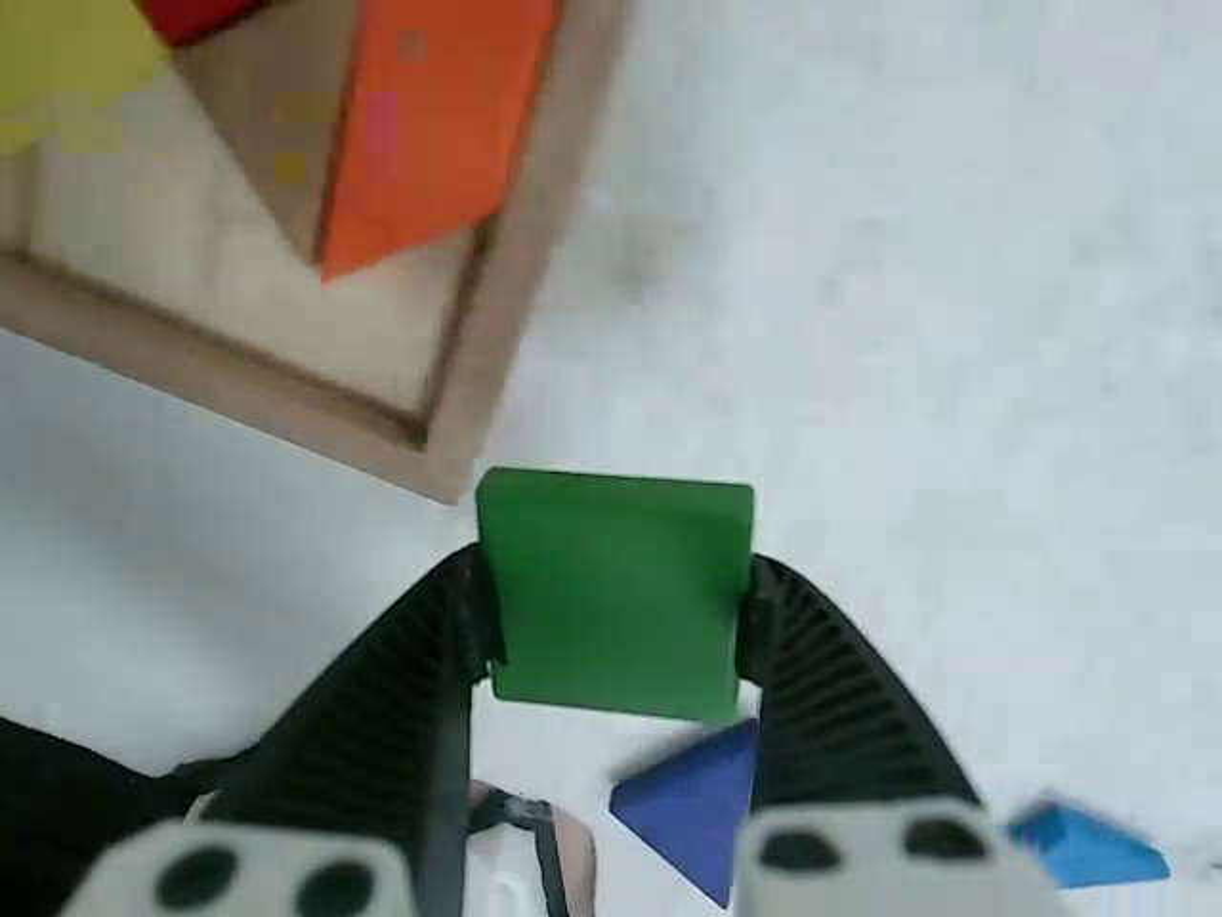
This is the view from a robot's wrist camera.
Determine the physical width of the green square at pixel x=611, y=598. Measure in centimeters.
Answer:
3.6 cm
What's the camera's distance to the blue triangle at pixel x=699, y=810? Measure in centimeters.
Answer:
22.5 cm
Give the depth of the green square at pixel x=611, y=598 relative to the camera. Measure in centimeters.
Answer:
12.4 cm
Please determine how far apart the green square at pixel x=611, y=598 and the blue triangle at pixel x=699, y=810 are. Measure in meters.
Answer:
0.126 m
